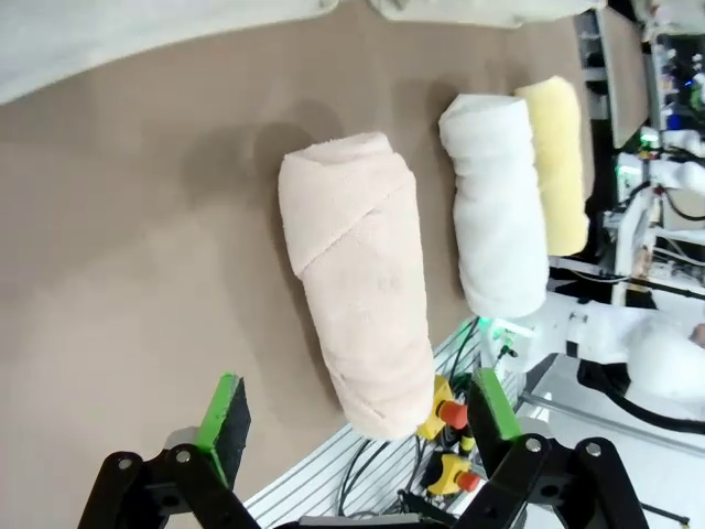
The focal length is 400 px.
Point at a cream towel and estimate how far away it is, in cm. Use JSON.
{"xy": [346, 190], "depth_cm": 20.1}
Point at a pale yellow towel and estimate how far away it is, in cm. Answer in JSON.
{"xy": [552, 99], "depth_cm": 38.1}
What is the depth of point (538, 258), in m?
0.35
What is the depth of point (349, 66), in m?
0.27
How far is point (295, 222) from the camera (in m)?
0.22
